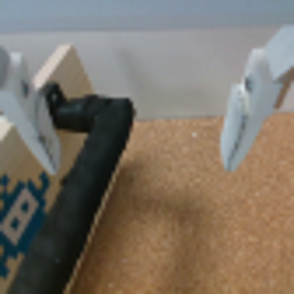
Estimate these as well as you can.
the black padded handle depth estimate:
21.6 cm
